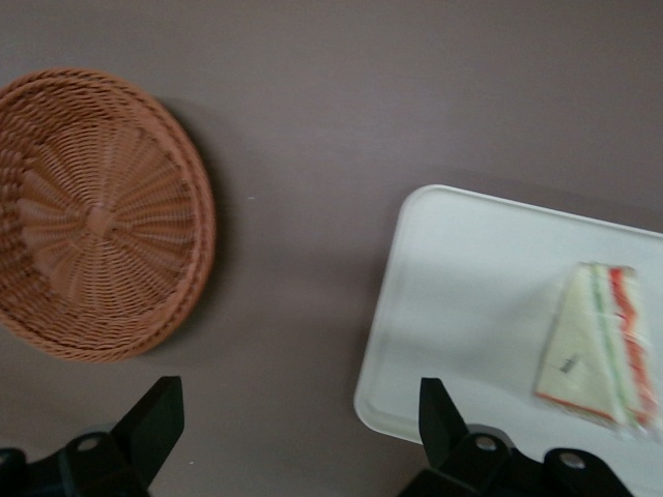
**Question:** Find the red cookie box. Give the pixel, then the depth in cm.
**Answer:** Can't see any red cookie box

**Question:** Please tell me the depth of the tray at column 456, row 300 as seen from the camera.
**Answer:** 40.0 centimetres

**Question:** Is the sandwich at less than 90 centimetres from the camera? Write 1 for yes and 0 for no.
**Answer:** 1

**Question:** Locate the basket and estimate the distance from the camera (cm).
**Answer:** column 93, row 212, 43.5 centimetres

